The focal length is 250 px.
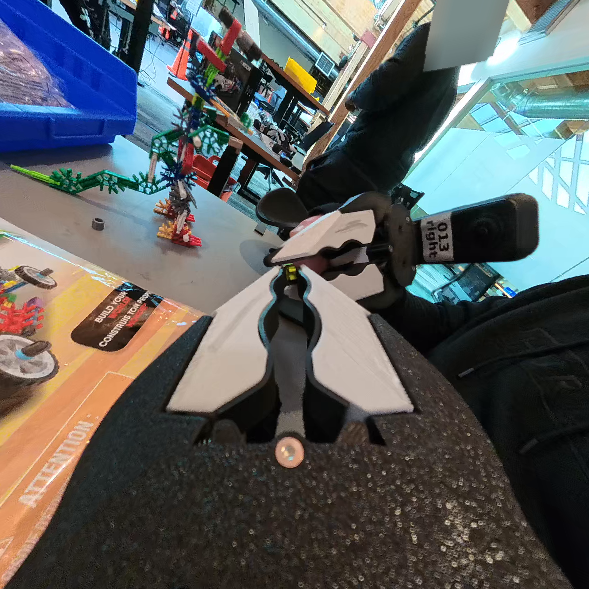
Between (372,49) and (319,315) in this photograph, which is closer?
(319,315)

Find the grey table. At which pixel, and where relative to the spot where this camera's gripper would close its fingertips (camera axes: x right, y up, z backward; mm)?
(127, 242), offset (-177, 40, -110)

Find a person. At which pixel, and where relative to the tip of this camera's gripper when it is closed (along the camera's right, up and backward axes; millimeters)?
(382, 127), offset (299, 550, -686)

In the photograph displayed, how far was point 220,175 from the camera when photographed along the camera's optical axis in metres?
1.421

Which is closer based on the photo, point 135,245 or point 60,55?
point 135,245

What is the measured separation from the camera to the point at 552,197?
6.207 feet

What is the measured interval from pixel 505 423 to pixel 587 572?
0.306ft

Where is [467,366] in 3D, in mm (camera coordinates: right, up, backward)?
(204, -85, -291)

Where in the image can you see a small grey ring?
(98,224)

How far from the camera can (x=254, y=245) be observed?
1.374 feet

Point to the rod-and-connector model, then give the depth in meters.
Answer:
(181, 178), 0.269 meters

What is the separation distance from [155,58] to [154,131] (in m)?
3.147

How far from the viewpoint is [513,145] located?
91.24 inches

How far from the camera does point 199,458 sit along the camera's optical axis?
50mm

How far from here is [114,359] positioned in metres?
0.165

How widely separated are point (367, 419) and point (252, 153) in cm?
151.9

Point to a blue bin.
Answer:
[79,105]

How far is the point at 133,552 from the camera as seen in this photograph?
0.039 metres

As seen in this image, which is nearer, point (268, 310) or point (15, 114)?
point (268, 310)

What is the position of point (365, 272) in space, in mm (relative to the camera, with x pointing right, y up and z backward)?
(54, 16, -188)

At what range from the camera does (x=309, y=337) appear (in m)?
0.105

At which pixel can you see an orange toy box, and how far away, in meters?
(79, 366), 0.153 meters

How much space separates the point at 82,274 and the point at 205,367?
189 mm
